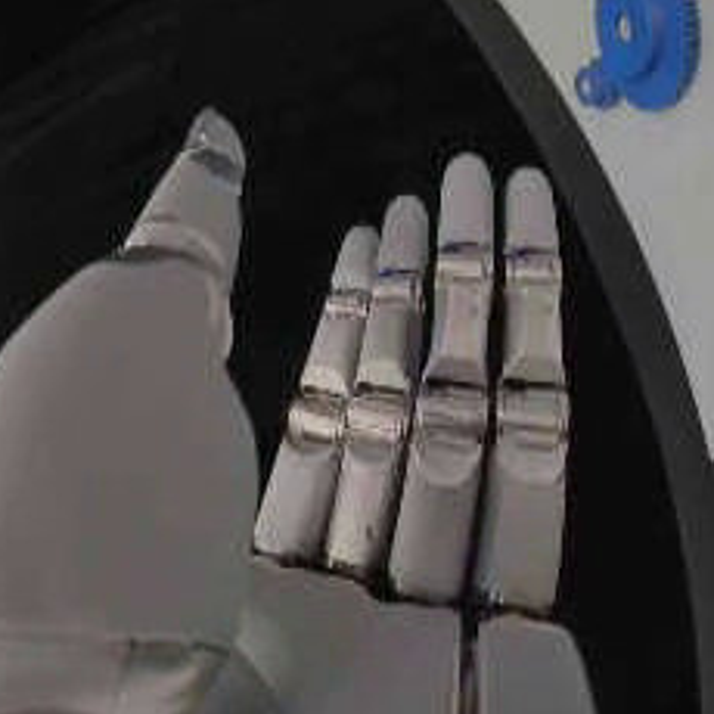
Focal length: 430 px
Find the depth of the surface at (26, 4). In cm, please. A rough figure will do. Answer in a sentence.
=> Its depth is about 83 cm.
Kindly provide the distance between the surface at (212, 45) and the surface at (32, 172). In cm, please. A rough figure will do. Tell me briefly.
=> Around 58 cm.
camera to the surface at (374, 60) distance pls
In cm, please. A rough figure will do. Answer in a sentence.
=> The surface at (374, 60) sits about 87 cm away.
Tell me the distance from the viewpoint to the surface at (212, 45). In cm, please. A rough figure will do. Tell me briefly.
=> Around 91 cm.
